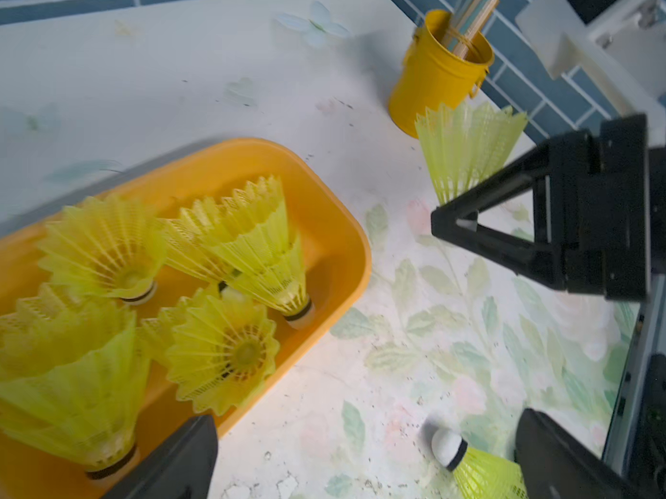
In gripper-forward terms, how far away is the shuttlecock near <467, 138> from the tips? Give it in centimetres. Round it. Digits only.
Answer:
14
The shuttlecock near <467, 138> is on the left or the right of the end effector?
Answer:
right
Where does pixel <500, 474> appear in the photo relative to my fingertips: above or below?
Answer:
below
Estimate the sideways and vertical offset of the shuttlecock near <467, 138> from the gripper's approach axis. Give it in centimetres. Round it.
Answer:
right 6, up 5
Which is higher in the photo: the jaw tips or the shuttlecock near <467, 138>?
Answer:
the shuttlecock near <467, 138>
